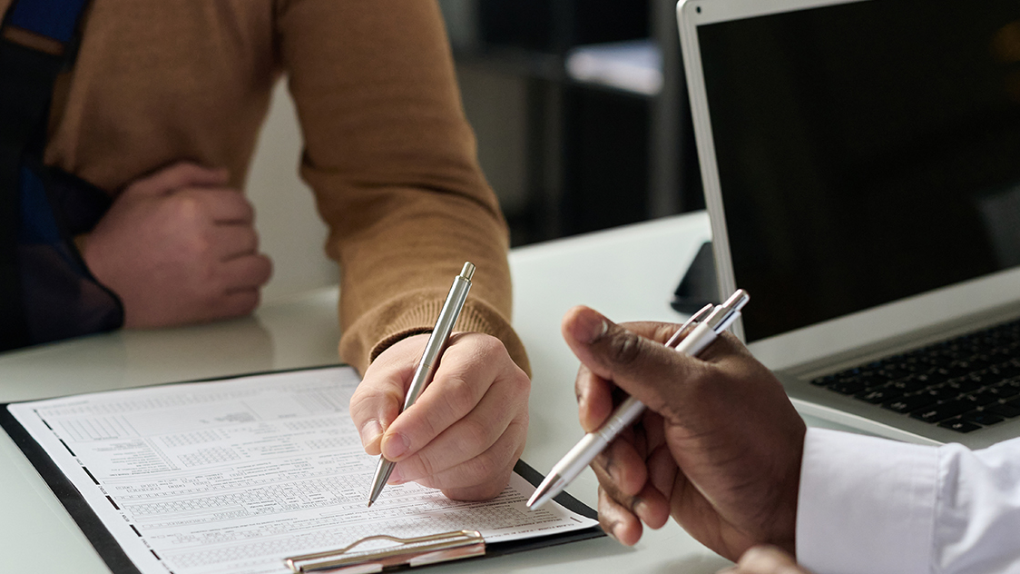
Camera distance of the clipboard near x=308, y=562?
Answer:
The camera is 35.8 inches from the clipboard near x=308, y=562.
